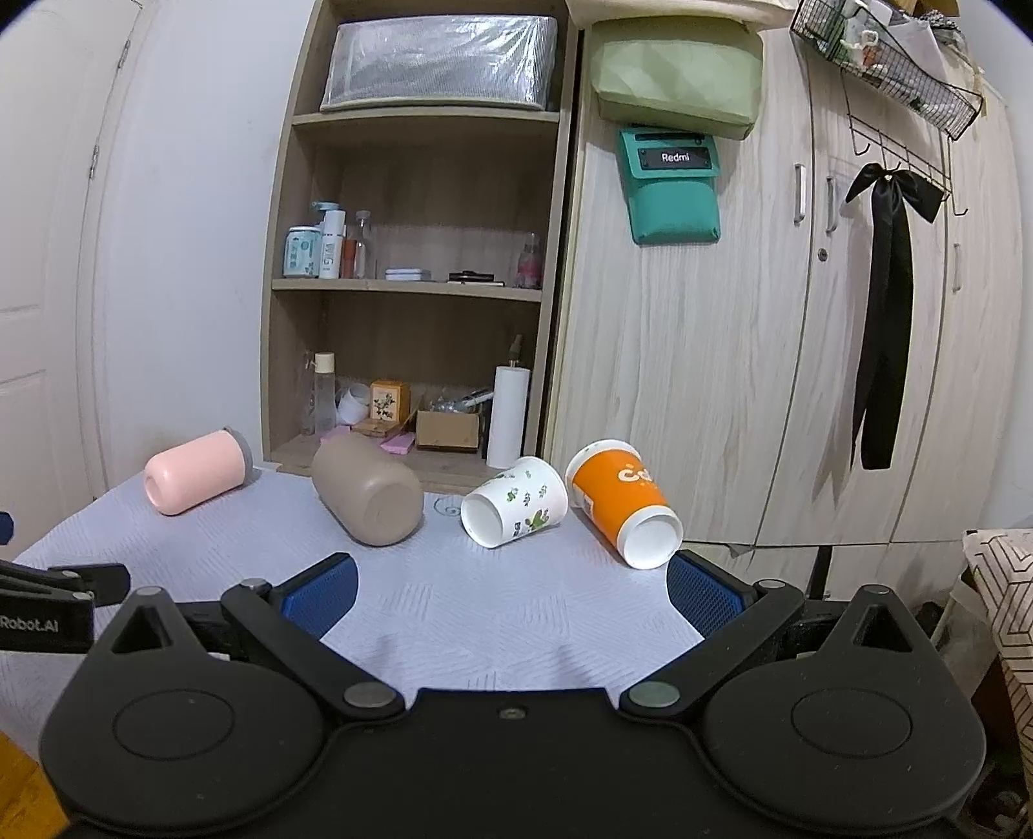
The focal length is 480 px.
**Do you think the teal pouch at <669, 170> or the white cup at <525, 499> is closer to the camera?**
The white cup is nearer.

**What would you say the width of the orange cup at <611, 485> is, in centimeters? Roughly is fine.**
7 cm, roughly.

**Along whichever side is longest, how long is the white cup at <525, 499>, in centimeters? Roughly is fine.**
Best guess, 10 cm.

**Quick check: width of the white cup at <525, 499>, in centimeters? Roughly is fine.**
Roughly 6 cm.

